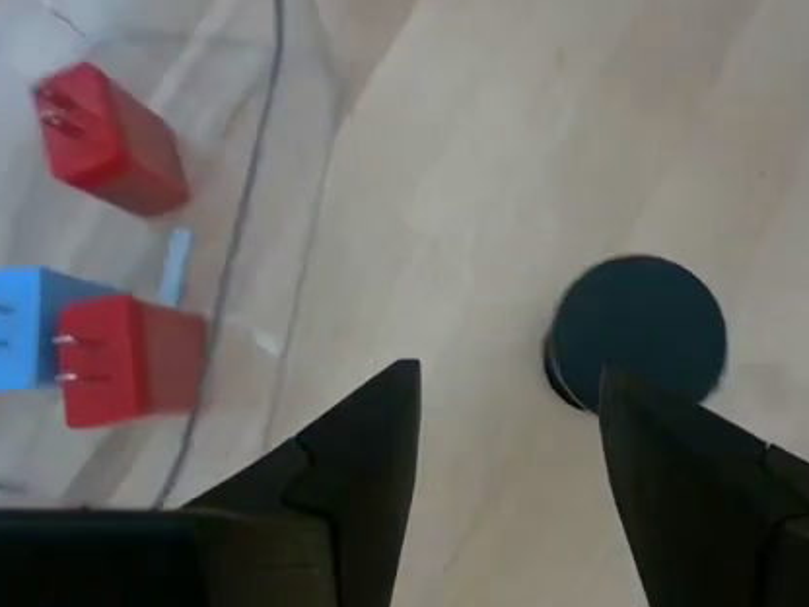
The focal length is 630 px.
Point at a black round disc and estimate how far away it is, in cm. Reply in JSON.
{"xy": [640, 320], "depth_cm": 16.9}
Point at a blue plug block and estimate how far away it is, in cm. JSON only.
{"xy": [22, 294], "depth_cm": 23.1}
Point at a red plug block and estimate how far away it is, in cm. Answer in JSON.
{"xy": [113, 154], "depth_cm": 24.0}
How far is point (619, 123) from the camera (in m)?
0.284
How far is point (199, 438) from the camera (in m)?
0.274
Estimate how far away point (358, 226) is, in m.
0.286
